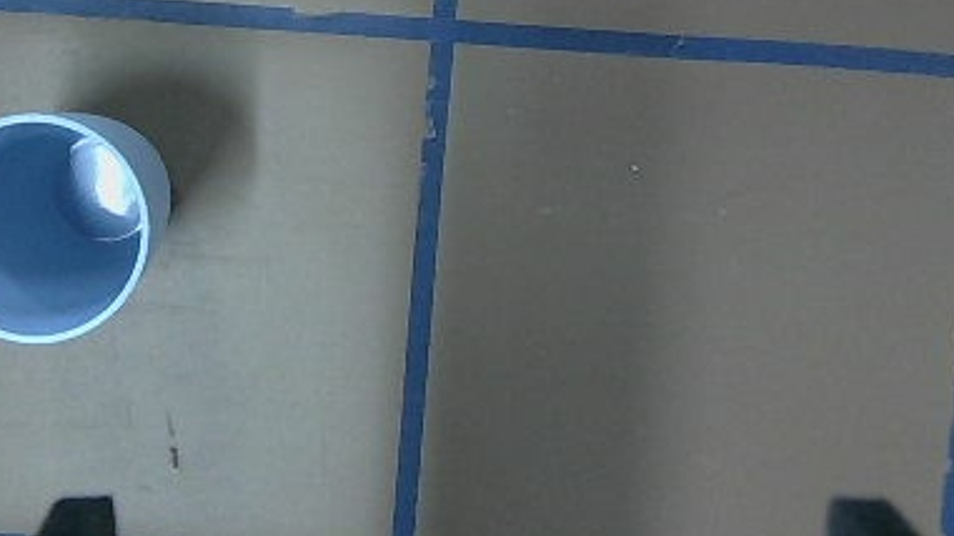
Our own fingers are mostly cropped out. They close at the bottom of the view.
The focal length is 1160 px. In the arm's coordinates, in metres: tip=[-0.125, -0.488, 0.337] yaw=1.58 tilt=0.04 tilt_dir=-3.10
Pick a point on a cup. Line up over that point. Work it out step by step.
Cup: pixel (46, 211)
Where the gripper would land: (403, 187)
Error right in the image ~ -0.152 m
Error up in the image ~ -0.008 m
Image right, in the arm's axes = (cos(yaw), sin(yaw)) = (cos(1.58), sin(1.58)) = (-0.009, 1.000)
Image up, in the arm's axes = (-sin(yaw), cos(yaw)) = (-1.000, -0.009)
Move = error right * image right + error up * image up = -0.152 * (-0.009, 1.000) + (-0.008) * (-1.000, -0.009) = (0.009, -0.152) m
New position = tip + move = (-0.125, -0.488) + (0.009, -0.152) = (-0.116, -0.640) m
Distance to move = sqrt(0.009**2 + (-0.152)**2) = 0.152 m
Already lined up (within 0.02 m)? 0.152 >= 0.02, so no
